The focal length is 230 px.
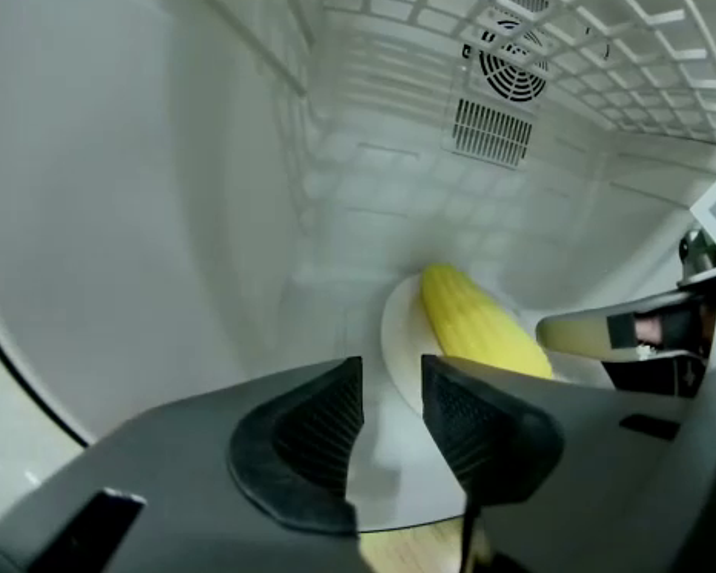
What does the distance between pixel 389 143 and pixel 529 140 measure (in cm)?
15.2

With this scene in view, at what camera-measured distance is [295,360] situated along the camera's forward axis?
15.7cm

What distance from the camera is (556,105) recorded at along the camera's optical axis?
0.14 meters

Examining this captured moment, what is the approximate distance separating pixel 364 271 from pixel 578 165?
28.6 cm

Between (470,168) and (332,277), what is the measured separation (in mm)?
180

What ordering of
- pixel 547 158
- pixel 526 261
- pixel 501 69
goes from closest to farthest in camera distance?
pixel 501 69, pixel 547 158, pixel 526 261

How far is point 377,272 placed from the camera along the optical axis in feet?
0.81

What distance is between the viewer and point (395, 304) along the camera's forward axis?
21.2 cm

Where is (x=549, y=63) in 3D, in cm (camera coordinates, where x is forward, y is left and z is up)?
(9.4, -15.1, 17.5)

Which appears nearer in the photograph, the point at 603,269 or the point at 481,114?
the point at 481,114

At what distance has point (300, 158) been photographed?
170 millimetres

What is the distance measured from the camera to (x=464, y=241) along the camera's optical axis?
0.765ft

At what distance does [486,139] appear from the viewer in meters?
0.17

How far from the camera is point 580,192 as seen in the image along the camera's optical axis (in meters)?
0.19

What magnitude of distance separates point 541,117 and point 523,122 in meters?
0.03

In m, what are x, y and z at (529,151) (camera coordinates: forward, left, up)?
(0.176, -0.178, 0.137)

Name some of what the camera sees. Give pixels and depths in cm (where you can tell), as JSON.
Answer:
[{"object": "round fan grille", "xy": [509, 62], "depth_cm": 11.6}, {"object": "corn", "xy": [486, 332]}, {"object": "slotted vent", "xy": [489, 132], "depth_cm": 16.9}, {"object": "white plate", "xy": [401, 317], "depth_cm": 20.2}, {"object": "open fridge", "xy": [126, 163]}]

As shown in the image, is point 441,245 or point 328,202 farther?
point 441,245
